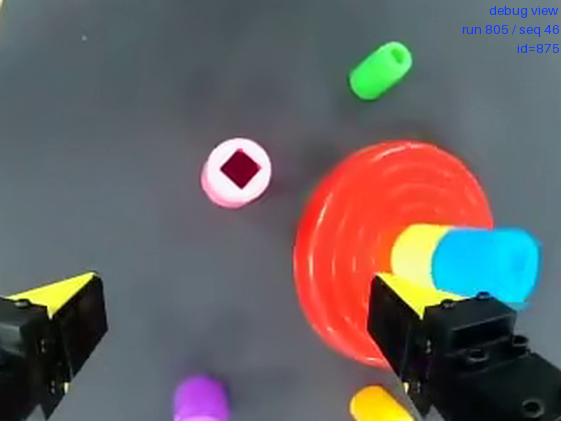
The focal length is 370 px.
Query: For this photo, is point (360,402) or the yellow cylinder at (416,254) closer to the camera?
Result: the yellow cylinder at (416,254)
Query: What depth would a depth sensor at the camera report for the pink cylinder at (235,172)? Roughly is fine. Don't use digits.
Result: twenty centimetres
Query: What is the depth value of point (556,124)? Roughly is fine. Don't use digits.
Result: thirty-two centimetres
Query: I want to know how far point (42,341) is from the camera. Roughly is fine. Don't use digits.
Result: seven centimetres
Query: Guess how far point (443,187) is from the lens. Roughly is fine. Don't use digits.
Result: twenty-six centimetres
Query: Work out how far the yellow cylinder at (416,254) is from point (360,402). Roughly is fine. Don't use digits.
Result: thirteen centimetres
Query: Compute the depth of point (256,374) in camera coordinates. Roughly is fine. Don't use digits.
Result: twenty-five centimetres
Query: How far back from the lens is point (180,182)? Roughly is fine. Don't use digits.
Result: twenty-four centimetres
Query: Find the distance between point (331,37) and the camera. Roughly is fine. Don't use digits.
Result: twenty-seven centimetres
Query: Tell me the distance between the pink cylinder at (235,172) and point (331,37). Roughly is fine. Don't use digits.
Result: fifteen centimetres
